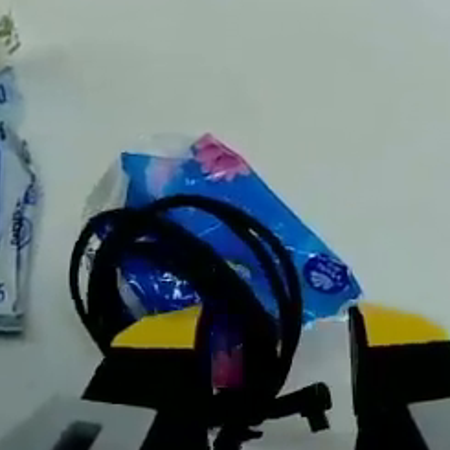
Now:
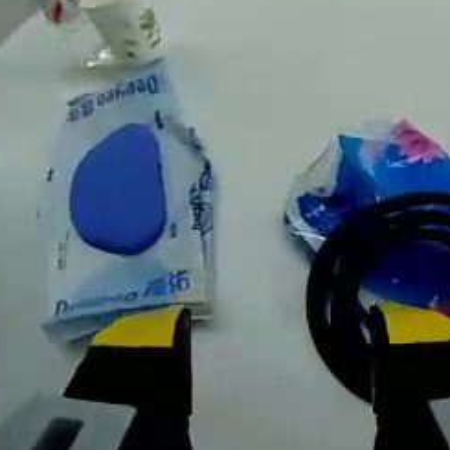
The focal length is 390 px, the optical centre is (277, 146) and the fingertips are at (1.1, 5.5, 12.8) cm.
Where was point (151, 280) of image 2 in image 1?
out of view
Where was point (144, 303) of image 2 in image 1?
out of view
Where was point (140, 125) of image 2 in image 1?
out of view
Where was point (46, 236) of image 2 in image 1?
out of view
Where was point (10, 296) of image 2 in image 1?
out of view
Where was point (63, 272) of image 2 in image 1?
out of view
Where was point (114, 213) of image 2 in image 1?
out of view
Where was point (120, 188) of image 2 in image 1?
out of view
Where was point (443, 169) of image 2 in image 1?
[248, 187]
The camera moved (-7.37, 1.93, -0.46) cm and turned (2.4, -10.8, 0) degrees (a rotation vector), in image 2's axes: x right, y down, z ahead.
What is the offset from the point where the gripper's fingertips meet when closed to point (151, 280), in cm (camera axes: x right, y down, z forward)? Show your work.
Match in image 1: out of view, so can't triangulate
Depth ≈ 20.3 cm
Right of the camera ≈ -7.1 cm
Down from the camera ≈ 7.5 cm
Offset = (right, down, depth) - fingertips = (-7.1, 7.5, 20.3) - (1.1, 5.5, 12.8) = (-8.2, 2.0, 7.5) cm
Would the fingertips close on that exact spot? no
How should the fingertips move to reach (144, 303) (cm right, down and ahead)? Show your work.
Match in image 1: out of view, so can't triangulate
Depth ≈ 18.6 cm
Right of the camera ≈ -7.0 cm
Down from the camera ≈ 8.3 cm
Offset = (right, down, depth) - fingertips = (-7.0, 8.3, 18.6) - (1.1, 5.5, 12.8) = (-8.1, 2.8, 5.8) cm
Would the fingertips close on that exact spot? no
